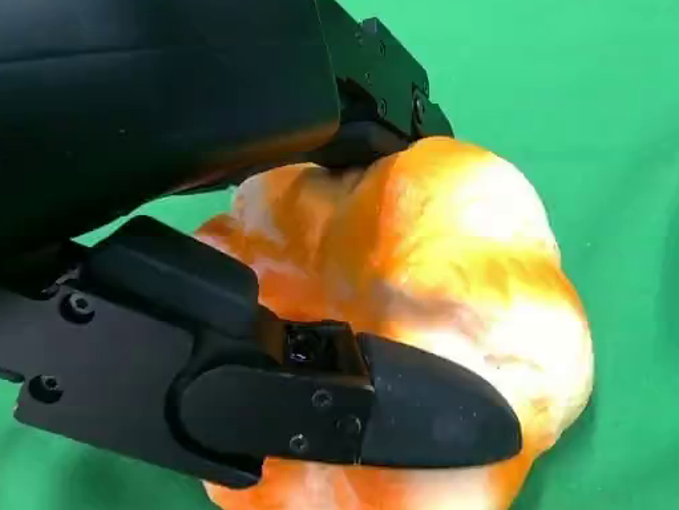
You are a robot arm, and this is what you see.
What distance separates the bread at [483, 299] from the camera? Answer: 9.8 cm
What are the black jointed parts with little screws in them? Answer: They are the fingers of a robot gripper.
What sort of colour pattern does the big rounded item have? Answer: Blotchy orange and white patches
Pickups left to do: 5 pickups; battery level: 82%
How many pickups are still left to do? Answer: 5 pickups
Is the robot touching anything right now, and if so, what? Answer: Yes, its jaws are around a puffy, lumpy item that looks like bread.
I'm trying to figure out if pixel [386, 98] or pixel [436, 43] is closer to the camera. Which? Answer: Pixel [386, 98]
